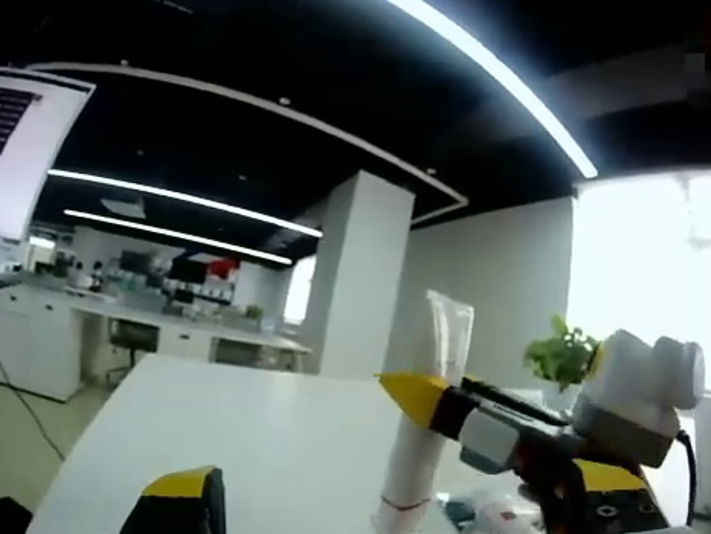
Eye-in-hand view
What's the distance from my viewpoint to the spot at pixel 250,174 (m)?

4.01 metres or so.

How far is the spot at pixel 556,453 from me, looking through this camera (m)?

I'd estimate 0.11 metres.

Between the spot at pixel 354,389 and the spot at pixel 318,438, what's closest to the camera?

That's the spot at pixel 318,438.

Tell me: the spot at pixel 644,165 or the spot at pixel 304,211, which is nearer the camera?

Should be the spot at pixel 644,165.

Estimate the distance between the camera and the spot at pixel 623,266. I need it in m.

About 1.96 metres from the camera.

